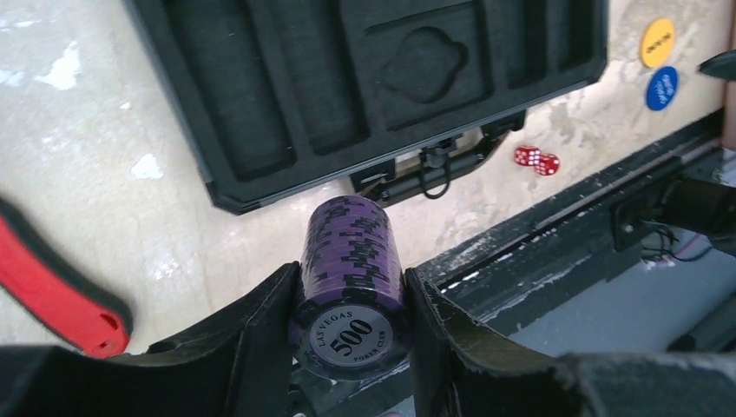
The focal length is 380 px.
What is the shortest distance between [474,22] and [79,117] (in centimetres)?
27.0

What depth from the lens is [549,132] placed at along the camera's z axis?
0.385 m

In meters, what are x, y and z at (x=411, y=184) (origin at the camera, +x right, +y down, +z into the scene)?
(0.033, -0.021, 0.315)

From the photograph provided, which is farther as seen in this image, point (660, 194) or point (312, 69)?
point (660, 194)

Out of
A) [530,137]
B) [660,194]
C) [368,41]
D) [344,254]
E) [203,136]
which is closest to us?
[344,254]

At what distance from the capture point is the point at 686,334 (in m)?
0.613

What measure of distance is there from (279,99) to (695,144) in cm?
54.9

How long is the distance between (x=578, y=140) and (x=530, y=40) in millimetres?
157

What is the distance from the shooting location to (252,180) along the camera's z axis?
235 millimetres

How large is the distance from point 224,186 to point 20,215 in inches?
5.23

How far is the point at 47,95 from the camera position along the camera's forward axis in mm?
224

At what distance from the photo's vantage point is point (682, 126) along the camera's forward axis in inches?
18.30

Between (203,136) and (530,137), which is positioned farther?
(530,137)

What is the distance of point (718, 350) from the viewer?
588 millimetres

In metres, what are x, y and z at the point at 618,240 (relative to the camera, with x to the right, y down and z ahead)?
(0.312, 0.038, 0.471)

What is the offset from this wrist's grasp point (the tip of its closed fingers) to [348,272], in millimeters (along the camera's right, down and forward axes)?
(0, -5, -33)

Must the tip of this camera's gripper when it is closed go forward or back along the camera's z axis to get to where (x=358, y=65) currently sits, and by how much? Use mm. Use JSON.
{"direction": "forward", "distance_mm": 88}

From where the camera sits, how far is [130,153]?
250mm

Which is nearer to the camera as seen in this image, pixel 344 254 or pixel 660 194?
pixel 344 254

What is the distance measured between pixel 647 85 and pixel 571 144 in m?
0.119

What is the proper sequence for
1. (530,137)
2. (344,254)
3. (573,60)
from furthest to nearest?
(530,137), (573,60), (344,254)

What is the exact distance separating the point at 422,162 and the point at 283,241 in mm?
131

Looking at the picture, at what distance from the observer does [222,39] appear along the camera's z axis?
0.222m

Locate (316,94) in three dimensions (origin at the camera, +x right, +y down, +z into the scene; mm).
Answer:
(-38, -78, 252)

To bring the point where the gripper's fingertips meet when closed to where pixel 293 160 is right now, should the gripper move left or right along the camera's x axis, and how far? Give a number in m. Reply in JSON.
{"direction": "left", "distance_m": 0.044}

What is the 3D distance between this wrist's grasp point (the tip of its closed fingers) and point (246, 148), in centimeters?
14.1

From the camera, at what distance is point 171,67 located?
199mm
